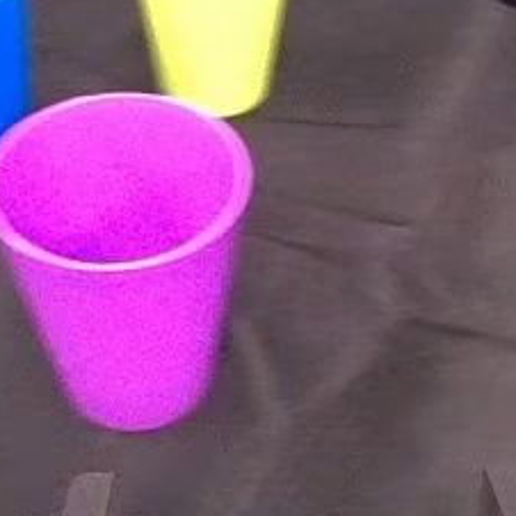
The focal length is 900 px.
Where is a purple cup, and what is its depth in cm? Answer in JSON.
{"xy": [113, 195], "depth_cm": 26.0}
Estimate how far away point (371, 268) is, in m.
0.309
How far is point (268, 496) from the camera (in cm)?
24.9
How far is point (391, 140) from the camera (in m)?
0.358
